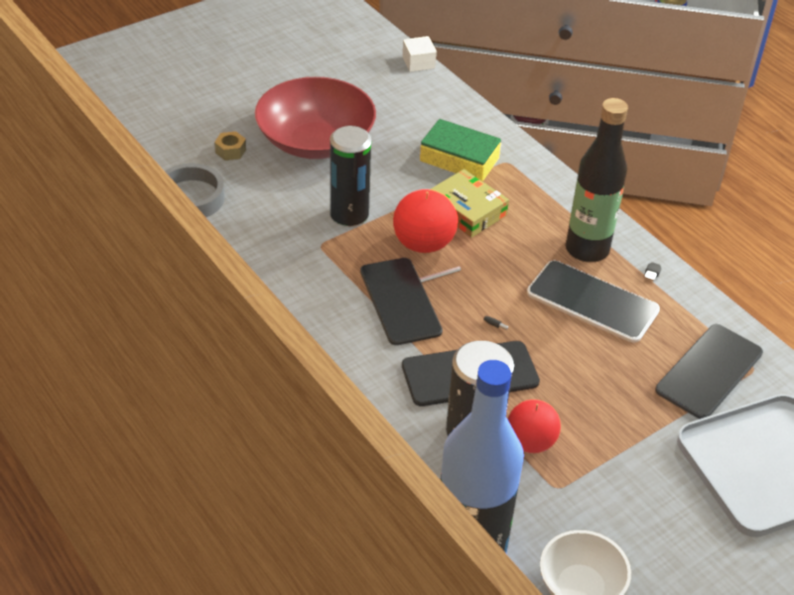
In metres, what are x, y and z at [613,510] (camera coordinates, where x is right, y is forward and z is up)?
(0.237, 1.395, -0.233)

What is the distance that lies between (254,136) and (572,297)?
0.534m

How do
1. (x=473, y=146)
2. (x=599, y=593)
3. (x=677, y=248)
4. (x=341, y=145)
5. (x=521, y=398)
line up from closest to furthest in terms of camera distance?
1. (x=599, y=593)
2. (x=521, y=398)
3. (x=341, y=145)
4. (x=473, y=146)
5. (x=677, y=248)

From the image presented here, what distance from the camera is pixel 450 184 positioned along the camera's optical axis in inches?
68.14

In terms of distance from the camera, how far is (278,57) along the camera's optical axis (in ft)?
6.500

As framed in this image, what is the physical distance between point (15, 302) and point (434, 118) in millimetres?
656

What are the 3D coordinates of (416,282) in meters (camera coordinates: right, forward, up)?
(0.025, 1.624, 0.020)

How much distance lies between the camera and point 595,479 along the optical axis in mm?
1424

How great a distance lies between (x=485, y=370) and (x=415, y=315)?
1.506 ft

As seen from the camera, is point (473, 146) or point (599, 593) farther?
point (473, 146)

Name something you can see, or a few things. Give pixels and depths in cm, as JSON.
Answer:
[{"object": "can", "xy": [349, 176], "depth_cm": 163.9}]

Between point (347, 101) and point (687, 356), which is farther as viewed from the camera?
point (347, 101)

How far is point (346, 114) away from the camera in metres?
1.859

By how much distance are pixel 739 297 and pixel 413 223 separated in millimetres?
1114

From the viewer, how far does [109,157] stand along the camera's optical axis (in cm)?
106.0

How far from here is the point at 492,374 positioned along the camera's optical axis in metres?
1.125

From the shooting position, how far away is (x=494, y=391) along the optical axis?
1.123 metres

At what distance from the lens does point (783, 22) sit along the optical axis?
10.626 ft
